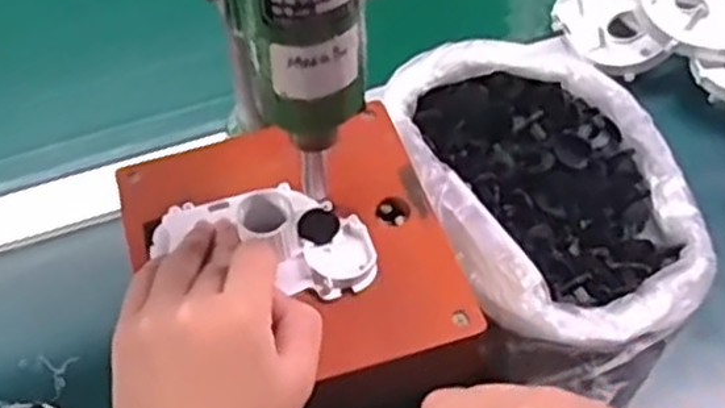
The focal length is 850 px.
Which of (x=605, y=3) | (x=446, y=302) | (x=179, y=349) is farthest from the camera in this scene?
(x=605, y=3)

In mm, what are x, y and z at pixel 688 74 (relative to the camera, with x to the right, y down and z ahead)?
(205, -81, 555)

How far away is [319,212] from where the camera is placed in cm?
42.2

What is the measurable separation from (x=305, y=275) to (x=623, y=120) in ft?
0.744

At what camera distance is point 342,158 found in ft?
1.462

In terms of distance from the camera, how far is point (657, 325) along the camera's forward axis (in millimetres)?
428

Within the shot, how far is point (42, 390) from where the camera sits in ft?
1.448

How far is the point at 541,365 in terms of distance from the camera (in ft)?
1.366

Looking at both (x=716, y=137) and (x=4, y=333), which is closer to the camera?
(x=4, y=333)

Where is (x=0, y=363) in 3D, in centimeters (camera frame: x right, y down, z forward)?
(-20.0, 8.9, 45.7)

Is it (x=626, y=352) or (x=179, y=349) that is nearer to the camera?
(x=179, y=349)

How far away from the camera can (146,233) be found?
1.370 ft

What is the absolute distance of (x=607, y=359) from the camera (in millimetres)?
416

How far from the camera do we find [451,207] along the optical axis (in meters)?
0.445

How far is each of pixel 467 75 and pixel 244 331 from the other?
0.772 ft

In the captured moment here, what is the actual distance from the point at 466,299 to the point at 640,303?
0.096 meters

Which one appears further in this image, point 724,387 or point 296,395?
point 724,387

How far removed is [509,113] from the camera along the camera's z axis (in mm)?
511

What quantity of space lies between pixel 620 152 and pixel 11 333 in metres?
0.368

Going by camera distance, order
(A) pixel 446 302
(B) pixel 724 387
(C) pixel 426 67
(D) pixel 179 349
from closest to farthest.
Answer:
(D) pixel 179 349, (A) pixel 446 302, (B) pixel 724 387, (C) pixel 426 67

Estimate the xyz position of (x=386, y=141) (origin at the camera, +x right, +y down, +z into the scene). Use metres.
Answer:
(0.012, -0.033, 0.451)

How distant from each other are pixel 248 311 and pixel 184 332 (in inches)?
1.05

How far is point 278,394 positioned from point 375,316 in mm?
69
